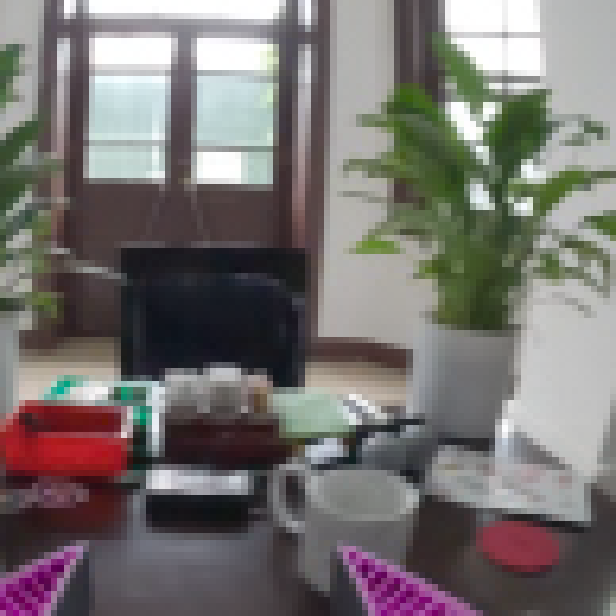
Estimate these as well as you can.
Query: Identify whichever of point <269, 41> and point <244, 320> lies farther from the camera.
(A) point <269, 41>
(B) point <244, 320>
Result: (A) point <269, 41>
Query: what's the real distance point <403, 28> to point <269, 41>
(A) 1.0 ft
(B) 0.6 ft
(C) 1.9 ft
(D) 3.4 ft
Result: (D) 3.4 ft
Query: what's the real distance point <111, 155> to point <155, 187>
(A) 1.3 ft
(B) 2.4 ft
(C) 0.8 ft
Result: (A) 1.3 ft
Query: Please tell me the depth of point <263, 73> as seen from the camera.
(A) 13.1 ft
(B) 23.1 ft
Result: (A) 13.1 ft
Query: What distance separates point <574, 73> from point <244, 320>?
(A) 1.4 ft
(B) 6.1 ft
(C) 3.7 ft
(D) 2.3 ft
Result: (C) 3.7 ft
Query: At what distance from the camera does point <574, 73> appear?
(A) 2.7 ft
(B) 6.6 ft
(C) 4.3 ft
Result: (C) 4.3 ft
